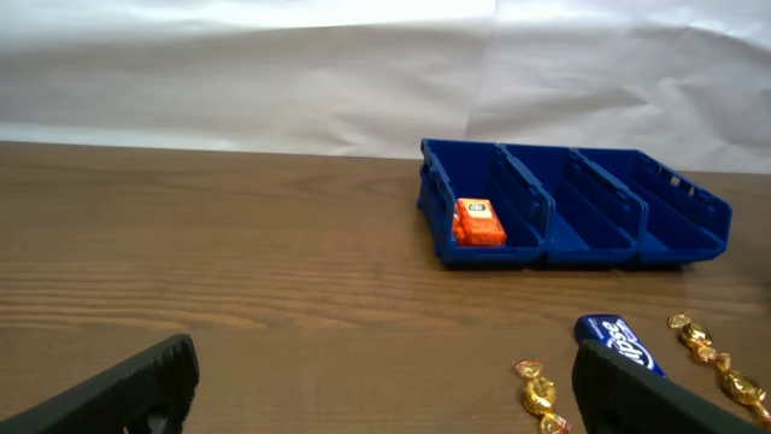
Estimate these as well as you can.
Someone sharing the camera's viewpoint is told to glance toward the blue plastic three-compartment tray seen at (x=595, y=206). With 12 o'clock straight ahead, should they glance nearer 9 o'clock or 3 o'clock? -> 3 o'clock
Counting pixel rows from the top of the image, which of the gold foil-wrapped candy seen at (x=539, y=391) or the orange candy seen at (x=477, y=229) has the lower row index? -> the orange candy
